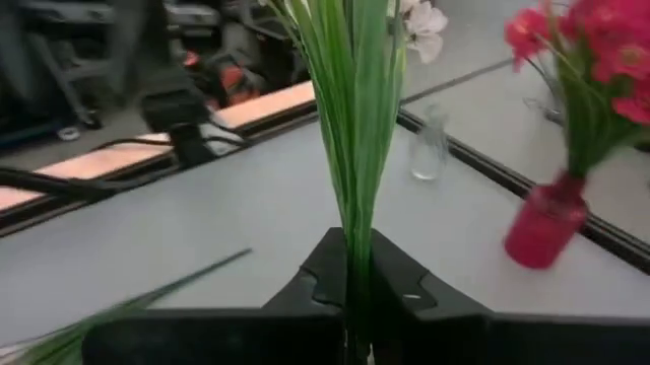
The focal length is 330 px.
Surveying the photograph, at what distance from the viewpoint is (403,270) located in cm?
7.5

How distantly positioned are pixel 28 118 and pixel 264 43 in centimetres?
162.9

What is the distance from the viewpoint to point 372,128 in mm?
90

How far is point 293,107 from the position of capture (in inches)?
26.08

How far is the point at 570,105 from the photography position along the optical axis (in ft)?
0.968

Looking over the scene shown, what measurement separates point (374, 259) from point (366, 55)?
0.174 feet

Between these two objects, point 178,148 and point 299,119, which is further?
point 299,119

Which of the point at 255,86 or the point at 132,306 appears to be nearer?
the point at 132,306

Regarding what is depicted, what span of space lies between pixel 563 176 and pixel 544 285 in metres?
0.130

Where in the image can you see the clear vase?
[429, 150]

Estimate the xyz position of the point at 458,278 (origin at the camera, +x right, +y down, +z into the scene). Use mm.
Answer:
(155, 110, 383)

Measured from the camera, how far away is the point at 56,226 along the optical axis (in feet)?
1.458

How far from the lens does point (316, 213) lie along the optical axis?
1.517 feet

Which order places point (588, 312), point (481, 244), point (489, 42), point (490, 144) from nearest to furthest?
point (588, 312), point (481, 244), point (490, 144), point (489, 42)

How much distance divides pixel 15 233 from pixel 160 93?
0.882 ft

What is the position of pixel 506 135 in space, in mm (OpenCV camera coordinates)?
(1150, -314, 2090)

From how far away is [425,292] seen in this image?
2.53 inches

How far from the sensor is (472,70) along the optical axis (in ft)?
9.217
